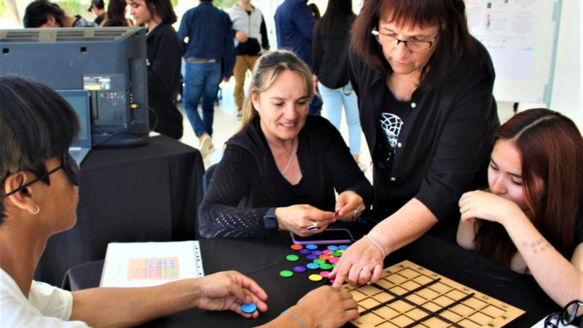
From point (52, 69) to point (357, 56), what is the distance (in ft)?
3.89

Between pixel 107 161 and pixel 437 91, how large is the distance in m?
1.19

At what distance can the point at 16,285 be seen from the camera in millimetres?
725

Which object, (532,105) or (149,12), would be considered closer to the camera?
(149,12)

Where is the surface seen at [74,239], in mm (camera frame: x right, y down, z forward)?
(-749, 260, 1782)

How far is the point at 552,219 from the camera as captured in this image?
4.06 ft

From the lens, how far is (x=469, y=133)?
4.62ft

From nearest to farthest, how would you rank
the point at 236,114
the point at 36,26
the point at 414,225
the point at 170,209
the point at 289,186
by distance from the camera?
the point at 414,225, the point at 289,186, the point at 170,209, the point at 36,26, the point at 236,114

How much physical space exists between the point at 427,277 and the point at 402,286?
8cm

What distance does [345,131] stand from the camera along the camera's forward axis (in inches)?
210

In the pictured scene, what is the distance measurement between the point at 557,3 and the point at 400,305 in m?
2.79

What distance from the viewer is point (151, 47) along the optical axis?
9.14 ft

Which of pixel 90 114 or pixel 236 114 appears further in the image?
pixel 236 114

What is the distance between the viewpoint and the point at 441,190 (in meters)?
1.35

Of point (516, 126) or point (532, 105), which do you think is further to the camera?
point (532, 105)

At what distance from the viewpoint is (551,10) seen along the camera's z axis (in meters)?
3.11

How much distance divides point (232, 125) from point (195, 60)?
129 cm

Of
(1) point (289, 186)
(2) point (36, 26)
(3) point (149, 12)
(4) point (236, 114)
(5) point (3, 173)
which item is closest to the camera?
(5) point (3, 173)

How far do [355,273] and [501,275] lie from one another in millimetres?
353

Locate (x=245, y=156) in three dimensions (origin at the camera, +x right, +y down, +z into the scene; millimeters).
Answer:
(-147, -24, 1635)

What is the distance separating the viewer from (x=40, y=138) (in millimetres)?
756

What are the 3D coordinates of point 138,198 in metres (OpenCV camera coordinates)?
(-0.57, 0.13, 1.93)

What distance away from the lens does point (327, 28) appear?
3.68 metres
